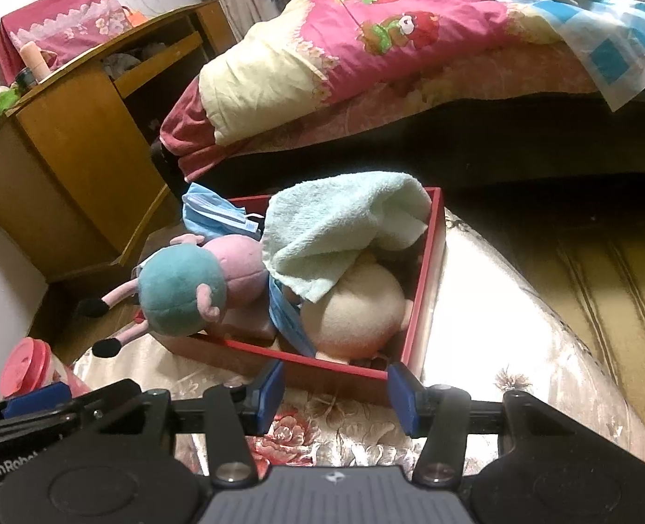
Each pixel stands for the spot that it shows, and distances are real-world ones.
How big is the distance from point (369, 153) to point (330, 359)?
357mm

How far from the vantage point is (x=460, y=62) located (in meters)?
0.388

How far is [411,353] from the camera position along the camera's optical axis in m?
0.213

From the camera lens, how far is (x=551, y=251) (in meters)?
0.602

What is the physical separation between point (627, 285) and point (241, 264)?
2.292ft

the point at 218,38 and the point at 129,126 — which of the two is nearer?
the point at 129,126

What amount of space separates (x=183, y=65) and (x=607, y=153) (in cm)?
155.3

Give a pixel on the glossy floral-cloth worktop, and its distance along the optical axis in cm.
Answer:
(472, 292), 30.5 cm

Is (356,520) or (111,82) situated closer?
(356,520)

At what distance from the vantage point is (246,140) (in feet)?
1.644

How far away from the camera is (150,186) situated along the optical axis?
3.119ft

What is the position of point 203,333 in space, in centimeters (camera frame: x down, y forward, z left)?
(6.1, 28.7, 10.4)

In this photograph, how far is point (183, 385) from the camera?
13.35 inches

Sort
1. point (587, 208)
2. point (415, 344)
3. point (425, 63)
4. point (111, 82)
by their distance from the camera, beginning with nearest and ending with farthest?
point (415, 344) → point (425, 63) → point (587, 208) → point (111, 82)

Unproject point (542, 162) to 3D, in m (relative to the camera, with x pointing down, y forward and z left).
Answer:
(-0.174, 0.476, -0.362)

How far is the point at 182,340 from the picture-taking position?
30.7cm

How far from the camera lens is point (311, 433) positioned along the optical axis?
10.45 inches

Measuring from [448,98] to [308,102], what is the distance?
197mm
